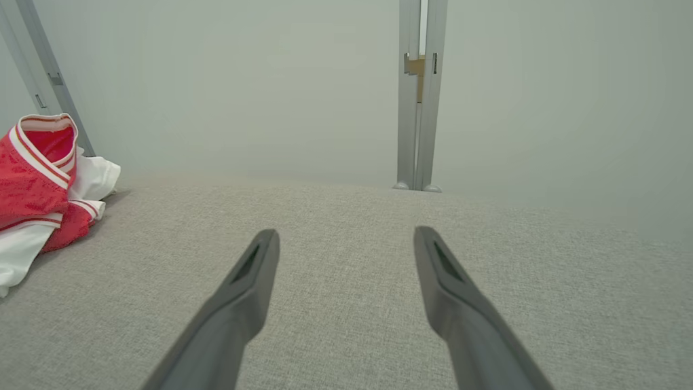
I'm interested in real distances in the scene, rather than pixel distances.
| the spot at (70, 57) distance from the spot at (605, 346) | 123.5 centimeters |
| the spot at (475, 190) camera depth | 70.8 centimeters |
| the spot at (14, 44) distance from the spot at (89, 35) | 17.1 centimeters |
